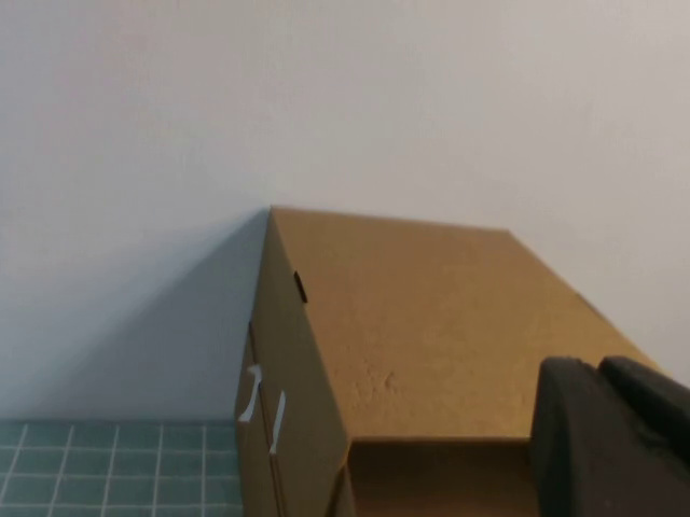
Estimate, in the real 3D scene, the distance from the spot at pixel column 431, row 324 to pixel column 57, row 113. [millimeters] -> 352 mm
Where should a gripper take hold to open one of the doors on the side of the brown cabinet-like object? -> By its pale handle
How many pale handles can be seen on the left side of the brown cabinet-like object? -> Two
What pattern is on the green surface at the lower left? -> A grid of pale lines
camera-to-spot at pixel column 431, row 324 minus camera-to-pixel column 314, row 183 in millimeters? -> -129 mm
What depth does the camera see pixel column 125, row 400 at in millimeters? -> 710 mm
